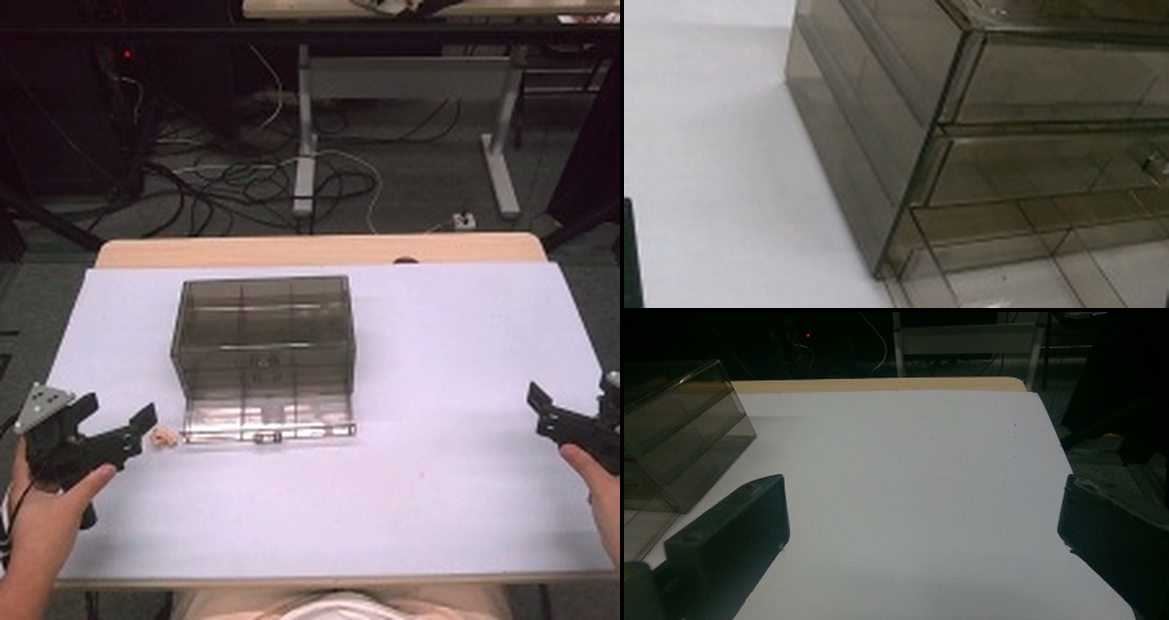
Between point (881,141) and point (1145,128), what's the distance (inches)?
3.7 inches.
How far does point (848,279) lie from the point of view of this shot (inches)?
8.6 inches.
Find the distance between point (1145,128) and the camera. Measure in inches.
8.6 inches.
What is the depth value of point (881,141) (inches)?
8.2 inches.
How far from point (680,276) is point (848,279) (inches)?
2.4 inches.
